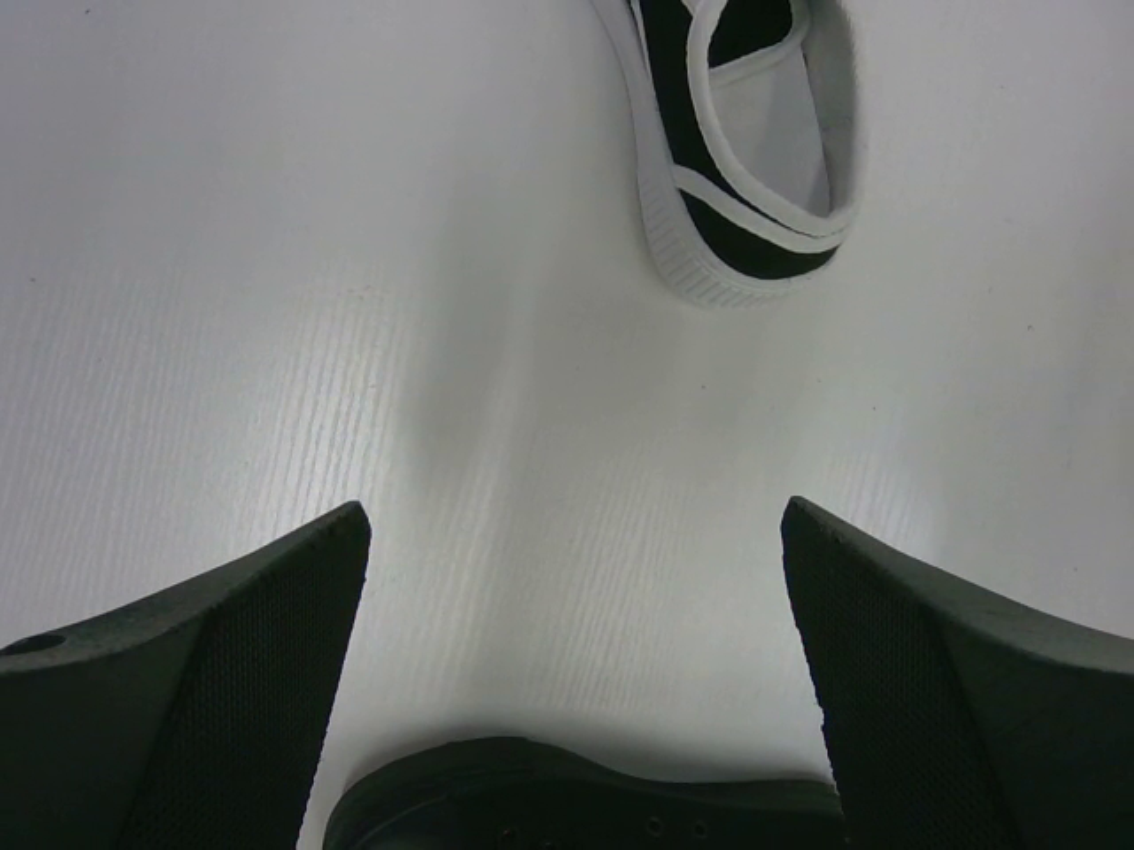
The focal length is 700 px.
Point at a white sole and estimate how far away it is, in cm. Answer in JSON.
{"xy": [686, 264], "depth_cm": 27.0}
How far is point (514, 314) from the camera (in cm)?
29.2
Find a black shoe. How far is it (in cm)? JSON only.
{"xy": [489, 792], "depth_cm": 27.8}
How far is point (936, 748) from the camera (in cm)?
8.4
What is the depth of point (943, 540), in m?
0.34
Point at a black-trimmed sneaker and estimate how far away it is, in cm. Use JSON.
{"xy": [741, 87], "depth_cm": 26.3}
